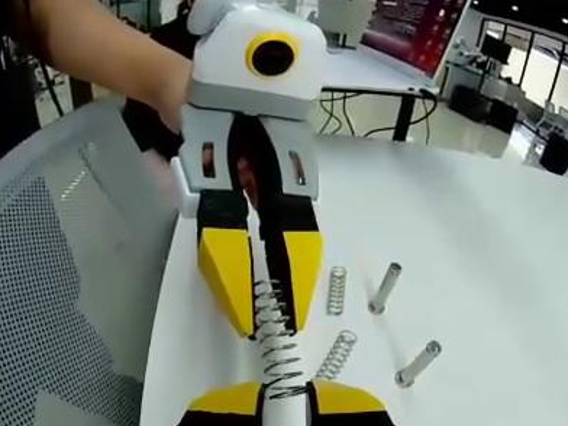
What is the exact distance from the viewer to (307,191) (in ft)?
0.557

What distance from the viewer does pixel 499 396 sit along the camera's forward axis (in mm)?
195

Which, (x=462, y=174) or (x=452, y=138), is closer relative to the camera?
(x=462, y=174)

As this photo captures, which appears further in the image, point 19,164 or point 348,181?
point 348,181

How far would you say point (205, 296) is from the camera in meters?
0.274

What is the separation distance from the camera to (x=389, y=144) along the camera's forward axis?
623mm

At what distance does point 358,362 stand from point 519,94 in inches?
235.70

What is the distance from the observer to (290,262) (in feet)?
0.481

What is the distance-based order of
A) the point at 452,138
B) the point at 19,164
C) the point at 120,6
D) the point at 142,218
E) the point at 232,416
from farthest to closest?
1. the point at 120,6
2. the point at 452,138
3. the point at 142,218
4. the point at 19,164
5. the point at 232,416

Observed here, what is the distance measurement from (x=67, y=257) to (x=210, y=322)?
0.138 m

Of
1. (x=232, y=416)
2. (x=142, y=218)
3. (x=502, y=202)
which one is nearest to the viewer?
(x=232, y=416)

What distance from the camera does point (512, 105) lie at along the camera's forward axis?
13.203 feet

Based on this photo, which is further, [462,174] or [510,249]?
[462,174]

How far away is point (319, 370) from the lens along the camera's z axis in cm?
22.2

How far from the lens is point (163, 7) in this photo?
4203mm

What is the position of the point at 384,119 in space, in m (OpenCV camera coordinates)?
(1.129, -1.076, 3.243)

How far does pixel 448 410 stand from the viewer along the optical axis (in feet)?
0.623

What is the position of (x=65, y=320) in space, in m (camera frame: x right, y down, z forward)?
(-0.169, 0.078, 0.182)

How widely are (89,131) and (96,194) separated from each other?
66mm

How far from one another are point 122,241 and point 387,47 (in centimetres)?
63.6

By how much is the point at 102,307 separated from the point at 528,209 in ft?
2.356

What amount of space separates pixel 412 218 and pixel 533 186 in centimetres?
50.6

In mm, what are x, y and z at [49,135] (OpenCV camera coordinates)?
(-201, -75, 205)
